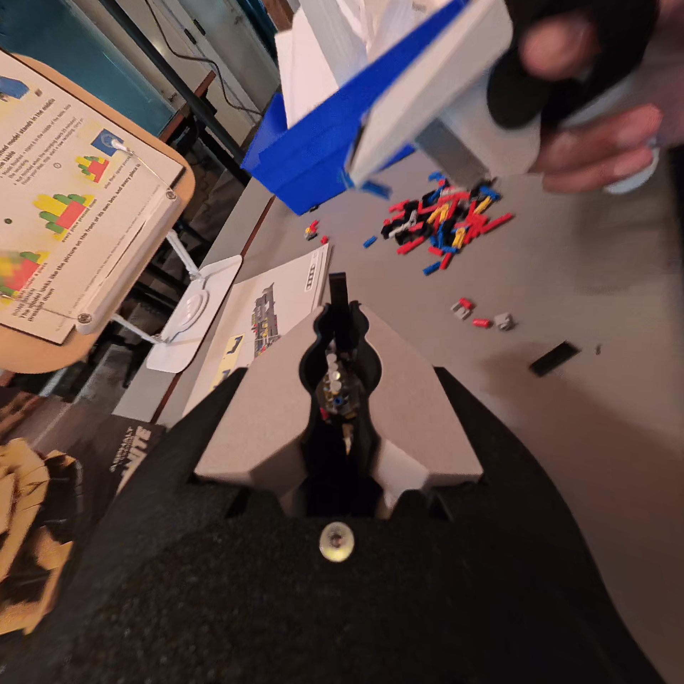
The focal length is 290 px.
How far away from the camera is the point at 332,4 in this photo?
237mm

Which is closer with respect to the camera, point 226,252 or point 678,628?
point 678,628

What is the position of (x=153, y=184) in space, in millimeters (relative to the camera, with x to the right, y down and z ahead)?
(-255, -213, 387)

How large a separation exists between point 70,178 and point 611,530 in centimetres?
57.0

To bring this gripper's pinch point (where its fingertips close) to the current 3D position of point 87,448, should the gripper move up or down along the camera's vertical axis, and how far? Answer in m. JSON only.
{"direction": "down", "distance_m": 0.129}

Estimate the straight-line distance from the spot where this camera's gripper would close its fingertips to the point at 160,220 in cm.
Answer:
35.2

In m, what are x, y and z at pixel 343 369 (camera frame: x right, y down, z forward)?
(0.001, 0.022, 0.229)

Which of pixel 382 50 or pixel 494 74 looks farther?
pixel 382 50

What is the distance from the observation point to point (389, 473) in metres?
0.069

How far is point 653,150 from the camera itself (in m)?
0.141

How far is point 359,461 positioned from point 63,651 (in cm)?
15.9

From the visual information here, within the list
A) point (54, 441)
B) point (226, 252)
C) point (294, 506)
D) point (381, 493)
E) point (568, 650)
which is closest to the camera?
point (568, 650)

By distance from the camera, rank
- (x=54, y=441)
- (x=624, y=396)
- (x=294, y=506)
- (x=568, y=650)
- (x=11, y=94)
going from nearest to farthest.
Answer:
(x=568, y=650) → (x=624, y=396) → (x=294, y=506) → (x=54, y=441) → (x=11, y=94)

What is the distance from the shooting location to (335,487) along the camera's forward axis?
194 mm

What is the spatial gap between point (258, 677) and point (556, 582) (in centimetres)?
4.8

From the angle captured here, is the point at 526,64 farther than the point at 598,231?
No

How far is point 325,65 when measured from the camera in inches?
15.55

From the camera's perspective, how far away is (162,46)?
3.425 metres

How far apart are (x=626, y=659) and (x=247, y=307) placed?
1.354ft

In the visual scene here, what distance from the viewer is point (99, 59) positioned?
3.124m

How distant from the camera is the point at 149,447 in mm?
357

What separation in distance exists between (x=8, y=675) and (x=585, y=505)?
45.6 cm

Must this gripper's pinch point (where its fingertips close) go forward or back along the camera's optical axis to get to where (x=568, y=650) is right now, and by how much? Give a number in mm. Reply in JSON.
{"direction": "back", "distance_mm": 114}

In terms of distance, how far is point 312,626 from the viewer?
4.1 cm

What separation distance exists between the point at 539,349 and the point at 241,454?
0.180m

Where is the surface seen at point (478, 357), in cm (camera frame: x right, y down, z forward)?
(9.2, 1.1, 19.2)

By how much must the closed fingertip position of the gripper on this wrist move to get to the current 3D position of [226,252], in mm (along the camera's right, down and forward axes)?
(-227, -161, 410)
